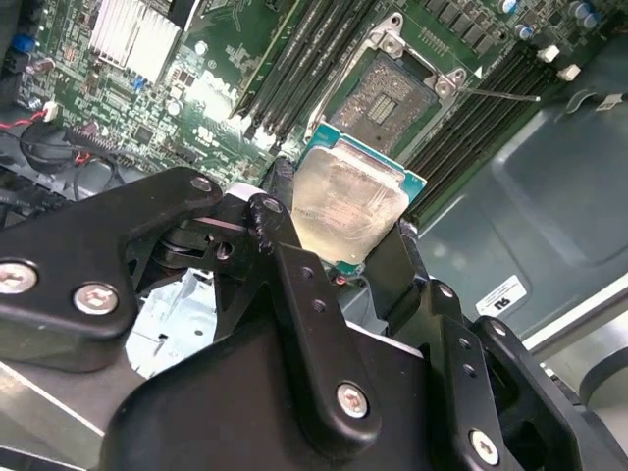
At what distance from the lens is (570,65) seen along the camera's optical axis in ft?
0.78

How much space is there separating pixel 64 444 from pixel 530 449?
0.09 metres

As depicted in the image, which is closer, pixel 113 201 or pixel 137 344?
pixel 113 201

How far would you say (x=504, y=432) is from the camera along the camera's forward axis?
3.73 inches

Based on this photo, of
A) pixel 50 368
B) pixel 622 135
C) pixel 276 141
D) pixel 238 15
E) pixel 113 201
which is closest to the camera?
pixel 50 368

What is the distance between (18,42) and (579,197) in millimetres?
349

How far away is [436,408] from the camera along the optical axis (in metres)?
0.08

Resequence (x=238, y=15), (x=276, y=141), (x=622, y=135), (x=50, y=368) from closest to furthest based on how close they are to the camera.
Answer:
(x=50, y=368)
(x=622, y=135)
(x=238, y=15)
(x=276, y=141)

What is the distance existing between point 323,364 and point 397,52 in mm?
234

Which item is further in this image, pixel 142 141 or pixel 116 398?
pixel 142 141

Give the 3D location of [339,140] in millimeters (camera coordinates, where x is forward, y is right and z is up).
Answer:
(135, 9, 32)

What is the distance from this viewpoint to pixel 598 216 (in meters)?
0.20

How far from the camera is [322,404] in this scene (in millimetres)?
59

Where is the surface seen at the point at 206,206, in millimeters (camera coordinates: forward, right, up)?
(99, -27, 7)

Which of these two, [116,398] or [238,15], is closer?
[116,398]

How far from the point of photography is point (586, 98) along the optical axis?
9.56 inches

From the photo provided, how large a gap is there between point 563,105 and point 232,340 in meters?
0.28

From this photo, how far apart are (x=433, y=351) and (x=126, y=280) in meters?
0.07

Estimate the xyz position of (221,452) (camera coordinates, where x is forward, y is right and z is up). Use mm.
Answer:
(53, -12, -30)

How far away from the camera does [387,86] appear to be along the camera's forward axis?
25.8cm

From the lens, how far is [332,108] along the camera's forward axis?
0.877 feet

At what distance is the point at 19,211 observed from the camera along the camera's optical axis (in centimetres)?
23.9

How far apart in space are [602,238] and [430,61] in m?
0.15
